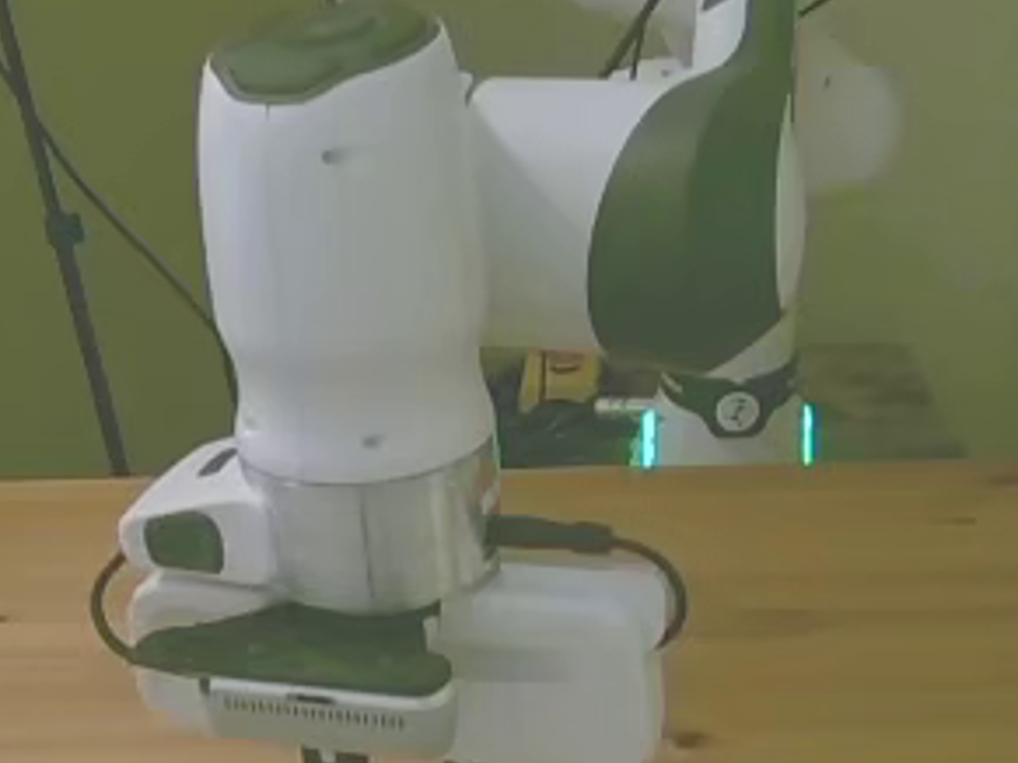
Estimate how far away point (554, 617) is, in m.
0.449
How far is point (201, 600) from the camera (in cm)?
48.4
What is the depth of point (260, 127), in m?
0.371
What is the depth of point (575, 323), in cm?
46.1
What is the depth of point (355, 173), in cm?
37.3
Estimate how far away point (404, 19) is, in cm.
37.8
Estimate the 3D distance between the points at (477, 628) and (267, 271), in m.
0.139
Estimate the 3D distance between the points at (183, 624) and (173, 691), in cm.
3.0
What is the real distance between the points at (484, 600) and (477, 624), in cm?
1.0
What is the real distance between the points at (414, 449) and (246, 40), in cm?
12.5
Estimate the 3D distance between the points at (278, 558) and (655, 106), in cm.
18.8
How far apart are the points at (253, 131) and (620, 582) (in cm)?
18.2
